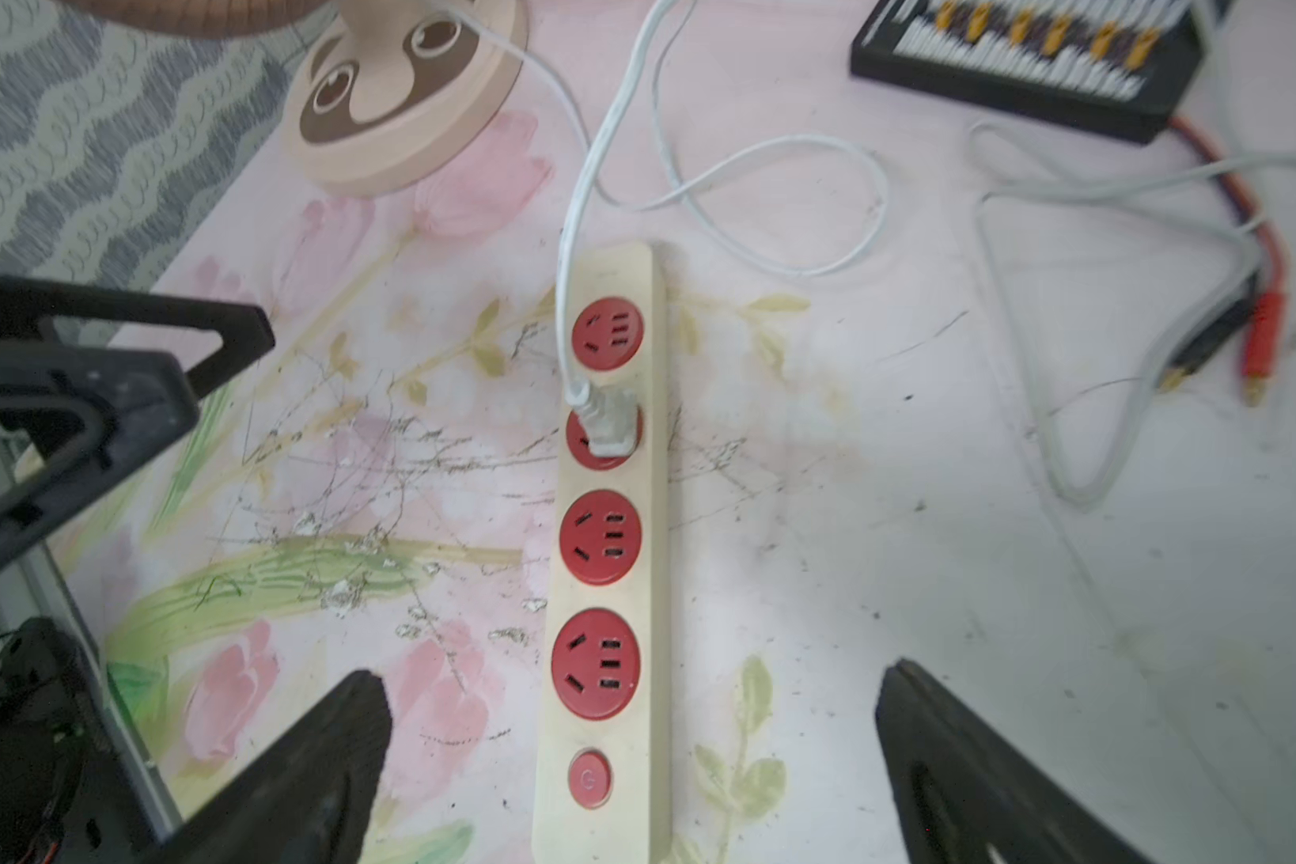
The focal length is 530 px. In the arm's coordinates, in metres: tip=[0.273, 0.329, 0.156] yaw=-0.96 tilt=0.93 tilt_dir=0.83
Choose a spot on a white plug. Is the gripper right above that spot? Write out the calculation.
White plug: pixel (607, 426)
Where the gripper would land: (727, 671)
Offset right in the picture ≈ -0.036 m
Offset up in the picture ≈ 0.083 m
Picture right, in the arm's axes = (cos(yaw), sin(yaw)) = (cos(-0.96), sin(-0.96)) = (0.574, -0.819)
Picture up, in the arm's axes = (-sin(yaw), cos(yaw)) = (0.819, 0.574)
Move = offset right × picture right + offset up × picture up = -0.036 × (0.574, -0.819) + 0.083 × (0.819, 0.574) = (0.047, 0.077) m
Target = tip + move = (0.273, 0.329) + (0.047, 0.077) = (0.320, 0.406) m
Length of the move = √(0.047² + 0.077²) = 0.090 m
Lined up (within 0.02 m)? 0.090 ≥ 0.02, so no
